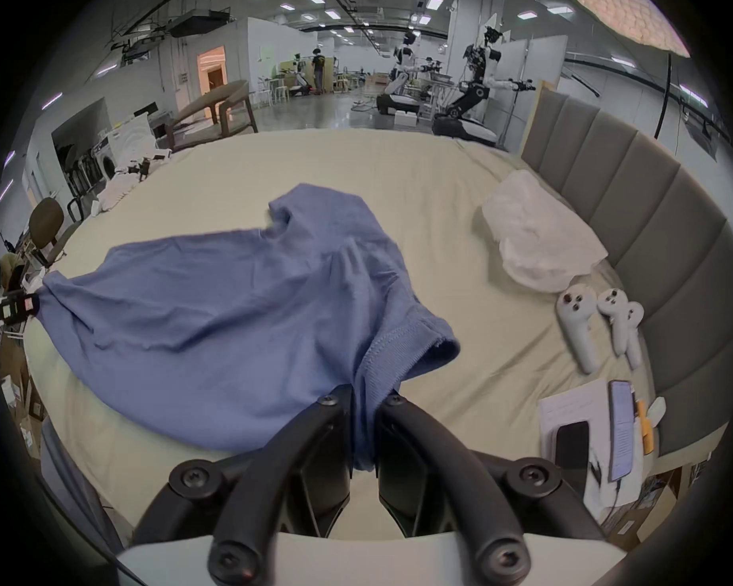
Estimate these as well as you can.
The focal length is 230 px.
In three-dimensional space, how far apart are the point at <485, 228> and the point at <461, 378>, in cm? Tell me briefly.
Just about 28.0 cm.
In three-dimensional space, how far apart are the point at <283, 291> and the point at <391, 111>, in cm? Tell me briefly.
Just about 390.5 cm.
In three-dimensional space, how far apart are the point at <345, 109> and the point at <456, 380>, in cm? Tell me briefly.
Just about 463.6 cm.
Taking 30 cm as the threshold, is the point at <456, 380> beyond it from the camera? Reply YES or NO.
NO.
